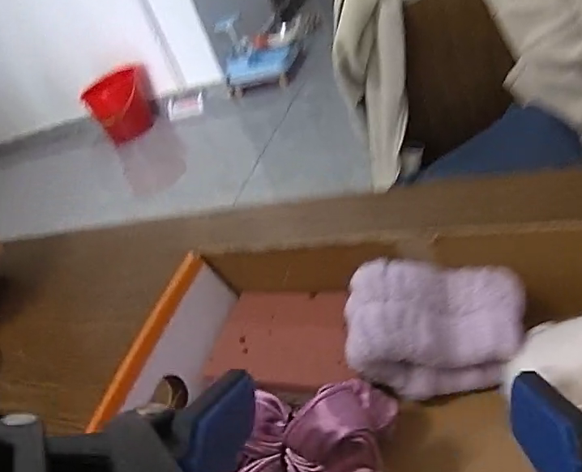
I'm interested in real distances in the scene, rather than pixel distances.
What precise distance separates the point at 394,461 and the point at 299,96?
2342 millimetres

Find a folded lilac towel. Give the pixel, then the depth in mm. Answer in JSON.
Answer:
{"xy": [436, 325], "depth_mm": 295}

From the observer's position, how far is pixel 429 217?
434 mm

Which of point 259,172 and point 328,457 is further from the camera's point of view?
point 259,172

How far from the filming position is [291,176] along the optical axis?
6.703 feet

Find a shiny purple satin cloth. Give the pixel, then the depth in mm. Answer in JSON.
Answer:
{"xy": [314, 438], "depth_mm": 253}

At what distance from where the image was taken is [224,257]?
37.7 centimetres

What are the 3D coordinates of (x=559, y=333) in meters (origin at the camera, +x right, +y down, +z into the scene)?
(0.125, 0.046, 0.260)

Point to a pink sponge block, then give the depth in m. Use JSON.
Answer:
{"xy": [278, 333], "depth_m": 0.351}

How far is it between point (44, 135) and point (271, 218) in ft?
10.43

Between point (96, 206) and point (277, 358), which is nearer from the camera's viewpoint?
point (277, 358)

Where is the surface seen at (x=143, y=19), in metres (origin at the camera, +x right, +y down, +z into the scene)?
(-0.713, -0.995, 2.635)

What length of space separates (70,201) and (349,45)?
201.8 cm

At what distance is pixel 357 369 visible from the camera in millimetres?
301

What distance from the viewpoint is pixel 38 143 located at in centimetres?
337.3

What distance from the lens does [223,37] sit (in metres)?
2.74

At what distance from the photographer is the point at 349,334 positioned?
300 mm

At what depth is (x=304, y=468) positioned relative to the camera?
274 millimetres

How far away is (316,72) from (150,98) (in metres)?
0.85

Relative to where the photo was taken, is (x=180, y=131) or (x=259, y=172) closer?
(x=259, y=172)
